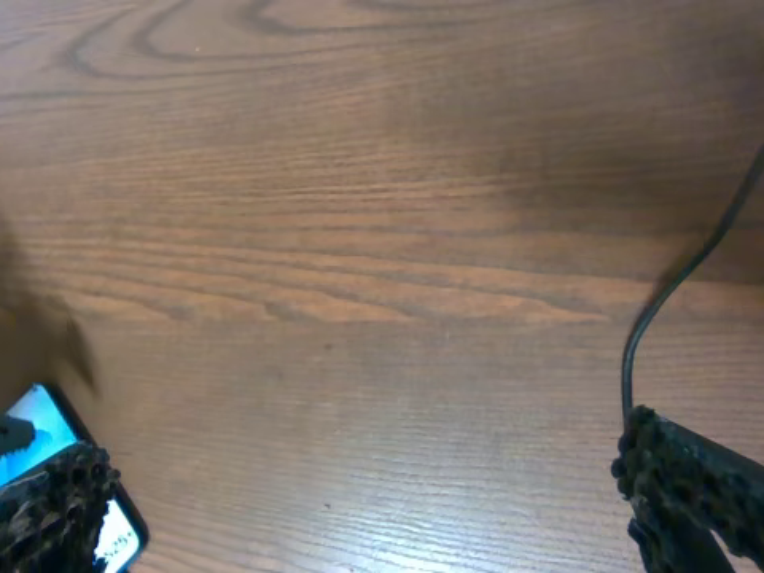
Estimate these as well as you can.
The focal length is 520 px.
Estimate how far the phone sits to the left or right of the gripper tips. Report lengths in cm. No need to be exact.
Left: 23 cm.

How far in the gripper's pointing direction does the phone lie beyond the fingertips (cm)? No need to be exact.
About 24 cm.

